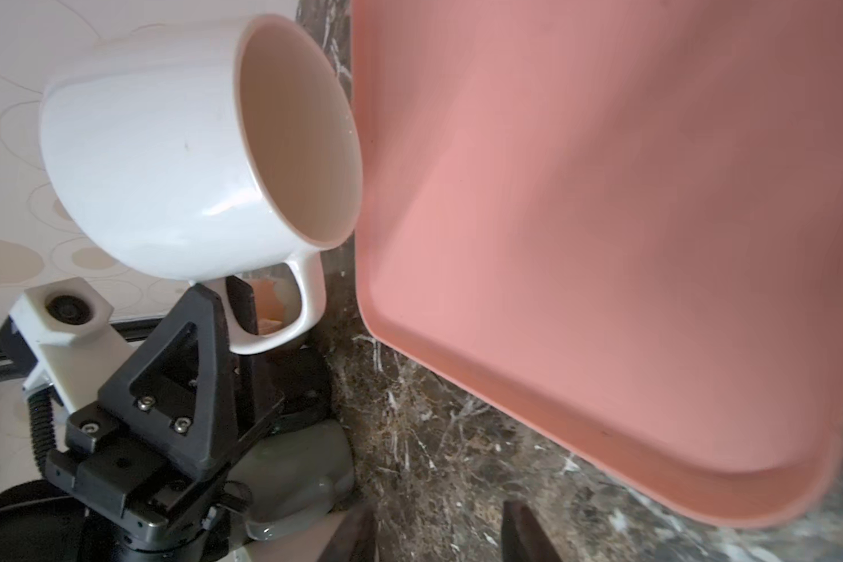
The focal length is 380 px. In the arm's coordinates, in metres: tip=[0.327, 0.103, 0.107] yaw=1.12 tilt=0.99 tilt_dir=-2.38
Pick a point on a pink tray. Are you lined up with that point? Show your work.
Pink tray: pixel (646, 141)
Going straight down, the gripper lands at: (629, 419)
Gap right in the picture ≈ -0.001 m
Gap up in the picture ≈ 0.095 m
Picture right, in the arm's axes = (cos(yaw), sin(yaw)) = (cos(1.12), sin(1.12)) = (0.436, 0.900)
Picture up, in the arm's axes = (-sin(yaw), cos(yaw)) = (-0.900, 0.436)
Move = gap right · picture right + gap up · picture up = -0.001 · (0.436, 0.900) + 0.095 · (-0.900, 0.436) = (-0.086, 0.041) m
New position = tip + move = (0.327, 0.103) + (-0.086, 0.041) = (0.241, 0.144) m
Length of the move = √((-0.086)² + 0.041²) = 0.095 m
Lined up (within 0.02 m)? 0.095 ≥ 0.02, so no
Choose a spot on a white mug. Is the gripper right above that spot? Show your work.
White mug: pixel (201, 144)
Going straight down, the gripper lands at: (629, 419)
Gap right in the picture ≈ -0.088 m
Gap up in the picture ≈ 0.094 m
Picture right, in the arm's axes = (cos(yaw), sin(yaw)) = (cos(1.12), sin(1.12)) = (0.436, 0.900)
Picture up, in the arm's axes = (-sin(yaw), cos(yaw)) = (-0.900, 0.436)
Move = gap right · picture right + gap up · picture up = -0.088 · (0.436, 0.900) + 0.094 · (-0.900, 0.436) = (-0.123, -0.038) m
New position = tip + move = (0.327, 0.103) + (-0.123, -0.038) = (0.204, 0.065) m
Length of the move = √((-0.123)² + (-0.038)²) = 0.129 m
Lined up (within 0.02 m)? 0.129 ≥ 0.02, so no
